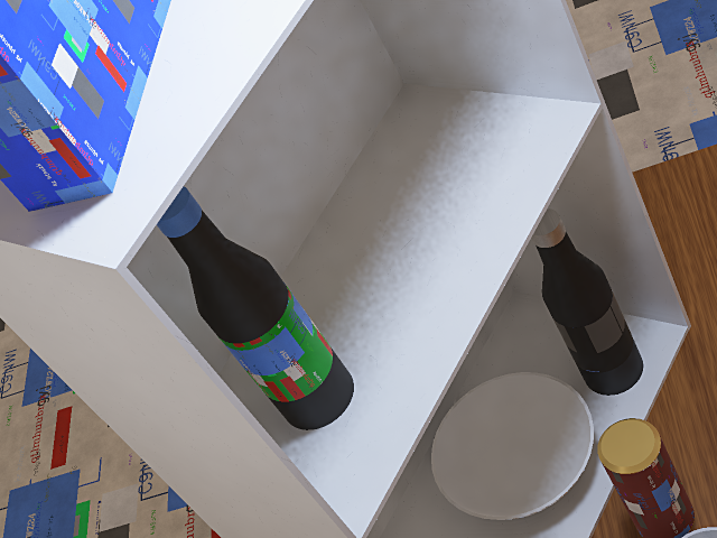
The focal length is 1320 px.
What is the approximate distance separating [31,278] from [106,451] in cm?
184.0

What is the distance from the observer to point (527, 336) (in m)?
1.372

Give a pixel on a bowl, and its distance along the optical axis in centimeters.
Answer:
(512, 446), 129.0 centimeters

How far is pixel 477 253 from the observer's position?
1.032 m

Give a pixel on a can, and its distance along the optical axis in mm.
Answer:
[645, 479], 1089 mm

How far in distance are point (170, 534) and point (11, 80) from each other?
179.7 centimetres

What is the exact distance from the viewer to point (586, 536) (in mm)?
1203

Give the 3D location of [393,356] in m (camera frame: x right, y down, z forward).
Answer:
(0.027, 0.067, 1.001)

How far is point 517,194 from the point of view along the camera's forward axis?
3.460 feet

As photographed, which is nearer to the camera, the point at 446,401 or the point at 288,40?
the point at 288,40

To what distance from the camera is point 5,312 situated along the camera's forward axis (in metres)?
0.865

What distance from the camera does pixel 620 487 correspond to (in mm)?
1108

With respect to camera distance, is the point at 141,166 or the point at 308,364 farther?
the point at 308,364

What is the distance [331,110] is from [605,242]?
12.05 inches

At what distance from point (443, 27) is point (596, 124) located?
0.152 m

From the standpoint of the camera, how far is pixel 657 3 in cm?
271.2

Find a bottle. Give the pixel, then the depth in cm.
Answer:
(586, 312), 119.0 cm

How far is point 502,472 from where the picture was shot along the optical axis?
127.7 cm

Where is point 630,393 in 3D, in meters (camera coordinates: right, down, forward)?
(0.262, 0.121, 1.278)
